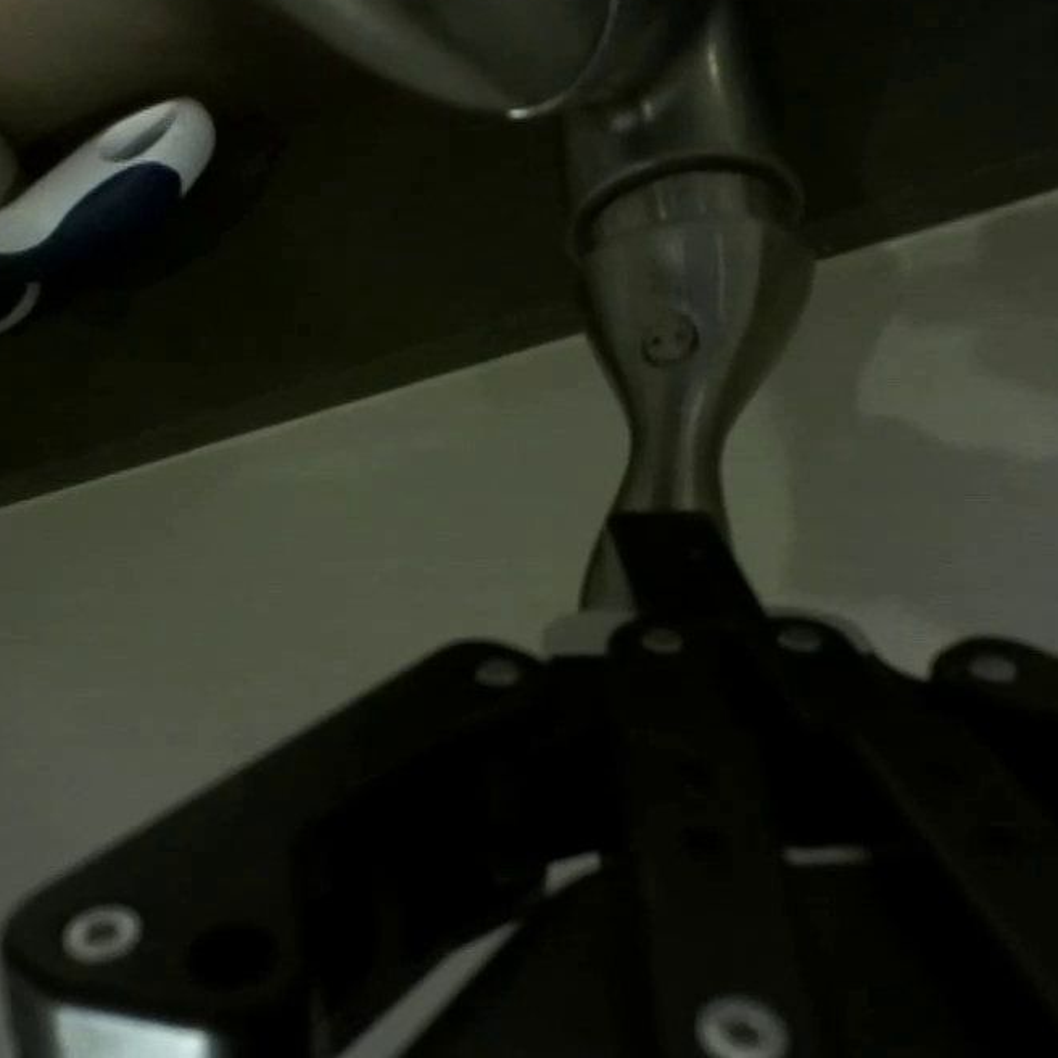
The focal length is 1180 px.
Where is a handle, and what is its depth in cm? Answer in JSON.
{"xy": [116, 185], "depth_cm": 36.8}
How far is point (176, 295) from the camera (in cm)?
42.5
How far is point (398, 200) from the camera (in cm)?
38.9
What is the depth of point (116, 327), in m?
0.435
